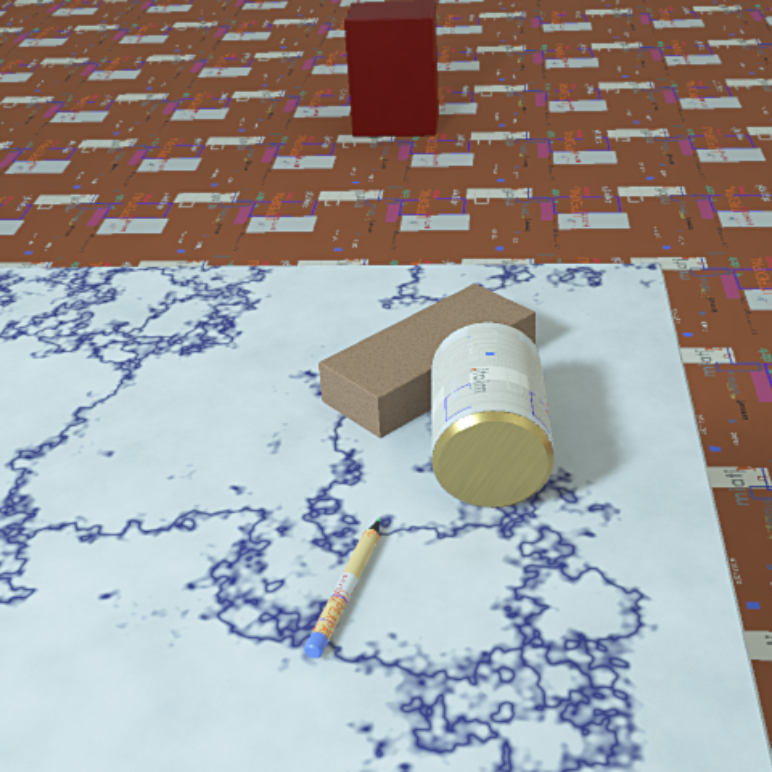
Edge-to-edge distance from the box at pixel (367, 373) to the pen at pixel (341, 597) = 8.7 centimeters
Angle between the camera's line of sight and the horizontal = 34°
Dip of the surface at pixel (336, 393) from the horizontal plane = 90°
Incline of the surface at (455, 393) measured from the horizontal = 36°
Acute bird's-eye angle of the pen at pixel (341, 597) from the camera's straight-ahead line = 21°
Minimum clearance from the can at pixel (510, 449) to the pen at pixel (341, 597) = 4.2 centimeters
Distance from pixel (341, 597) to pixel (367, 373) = 19.1 centimeters
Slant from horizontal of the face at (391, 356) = 0°
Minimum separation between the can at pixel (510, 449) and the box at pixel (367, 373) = 0.4 centimeters
